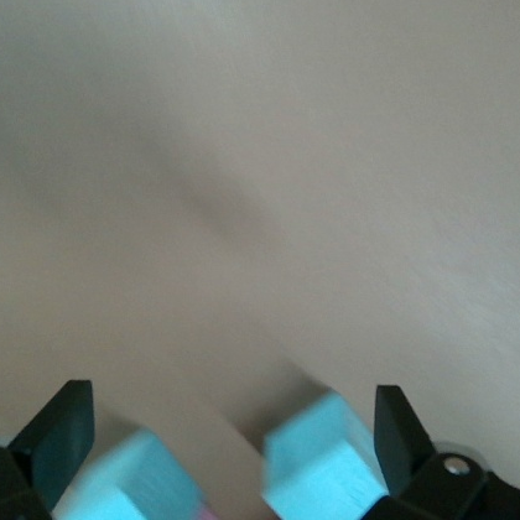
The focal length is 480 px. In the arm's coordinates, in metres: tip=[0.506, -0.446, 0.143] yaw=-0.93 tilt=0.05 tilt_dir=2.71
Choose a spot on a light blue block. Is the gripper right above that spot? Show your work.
Light blue block: at (323, 476)
Spot straight below the gripper: (258, 298)
Offset right in the image ≈ 0.038 m
Offset up in the image ≈ -0.084 m
Image right, in the arm's axes = (cos(yaw), sin(yaw)) = (cos(-0.93), sin(-0.93)) = (0.598, -0.802)
Image up, in the arm's axes = (-sin(yaw), cos(yaw)) = (0.802, 0.598)
Move = offset right * image right + offset up * image up = 0.038 * (0.598, -0.802) + (-0.084) * (0.802, 0.598) = (-0.045, -0.081) m
Goal = tip + move = (0.506, -0.446) + (-0.045, -0.081) = (0.461, -0.527) m
Length of the move = sqrt((-0.045)^2 + (-0.081)^2) = 0.093 m
Lined up (within 0.02 m)? 0.093 >= 0.02, so no
